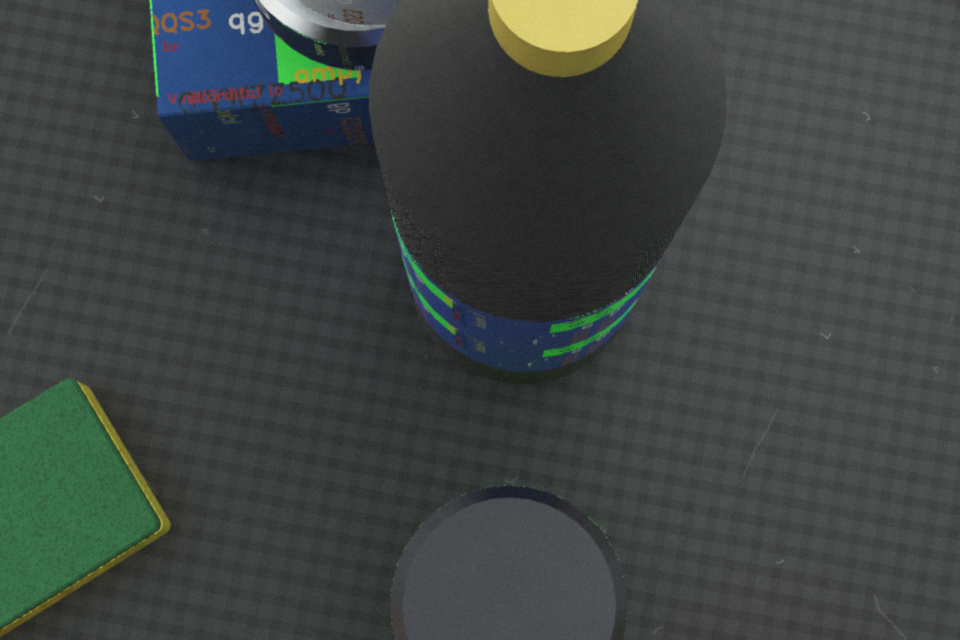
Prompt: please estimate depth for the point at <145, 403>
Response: 611 mm.

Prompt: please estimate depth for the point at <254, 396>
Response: 612 mm.

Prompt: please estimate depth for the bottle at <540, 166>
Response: 353 mm.

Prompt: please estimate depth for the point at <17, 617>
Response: 575 mm.

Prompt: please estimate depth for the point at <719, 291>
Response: 618 mm.

